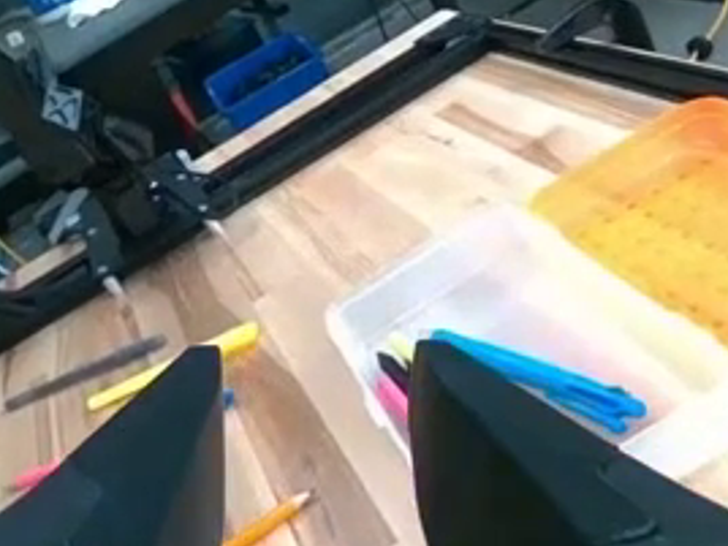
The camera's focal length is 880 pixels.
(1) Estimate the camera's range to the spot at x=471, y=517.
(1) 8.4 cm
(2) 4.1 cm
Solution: 1
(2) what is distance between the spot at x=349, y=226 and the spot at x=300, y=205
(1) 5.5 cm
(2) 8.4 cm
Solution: 2
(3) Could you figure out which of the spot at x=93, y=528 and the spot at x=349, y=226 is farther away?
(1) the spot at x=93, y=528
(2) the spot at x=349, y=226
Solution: 2
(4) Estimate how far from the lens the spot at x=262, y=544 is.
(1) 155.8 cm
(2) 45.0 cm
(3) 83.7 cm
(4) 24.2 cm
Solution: 2
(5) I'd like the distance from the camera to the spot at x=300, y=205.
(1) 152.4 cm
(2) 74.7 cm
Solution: 2
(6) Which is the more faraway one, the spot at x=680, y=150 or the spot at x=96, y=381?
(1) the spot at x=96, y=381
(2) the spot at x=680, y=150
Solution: 1
